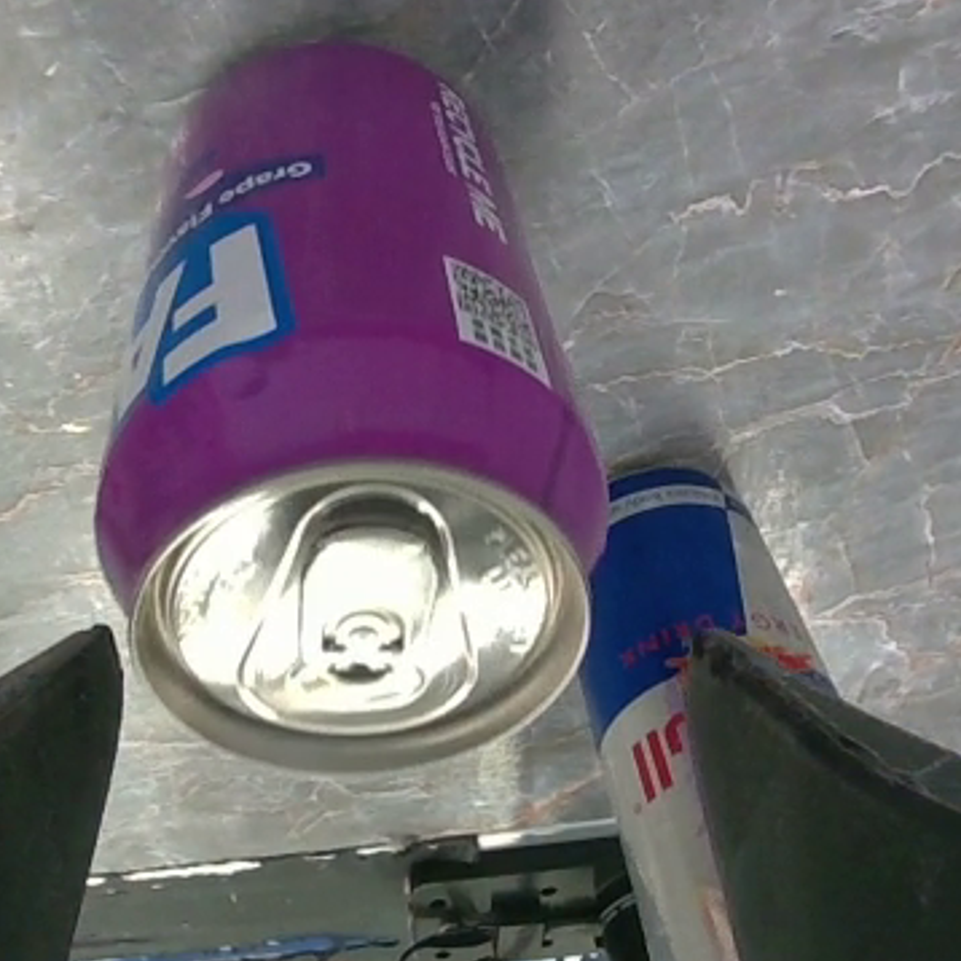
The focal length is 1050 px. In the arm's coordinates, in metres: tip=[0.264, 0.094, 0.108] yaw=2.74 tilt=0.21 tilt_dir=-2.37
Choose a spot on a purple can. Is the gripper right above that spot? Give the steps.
Purple can: pixel (350, 503)
Spot straight below the gripper: (400, 666)
Gap right in the image ≈ -0.006 m
Gap up in the image ≈ 0.041 m
Image right, in the arm's axes = (cos(yaw), sin(yaw)) = (cos(2.74), sin(2.74)) = (-0.920, 0.391)
Image up, in the arm's axes = (-sin(yaw), cos(yaw)) = (-0.391, -0.920)
Move = gap right × image right + gap up × image up = -0.006 × (-0.920, 0.391) + 0.041 × (-0.391, -0.920) = (-0.011, -0.040) m
New position = tip + move = (0.264, 0.094) + (-0.011, -0.040) = (0.253, 0.054) m
Length of the move = √((-0.011)² + (-0.040)²) = 0.041 m
Lined up (within 0.02 m)? 0.041 ≥ 0.02, so no
